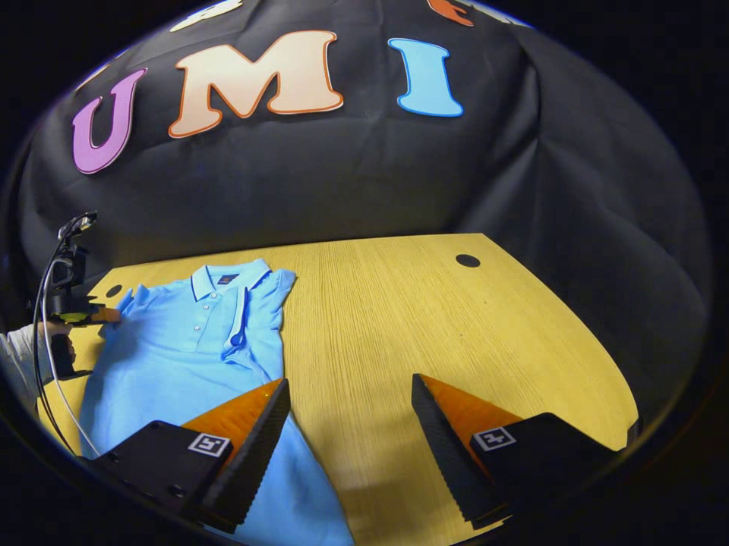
Looking through the camera, the point at (409, 161) is about 0.481m away.
Between the point at (355, 227) and the point at (206, 289), the one that comes first in depth is the point at (206, 289).
The point at (336, 215) lies at roughly 0.522m from the camera.
The 3D distance between the point at (336, 215) and the point at (409, 161) comes to 0.218m.
Of the point at (448, 276) and the point at (278, 456), the shallower in depth is the point at (278, 456).
Seen from the camera, the point at (539, 301) lies at a depth of 0.366m.
Measured point to point, the point at (206, 289) and the point at (448, 276) are 0.449m apart.
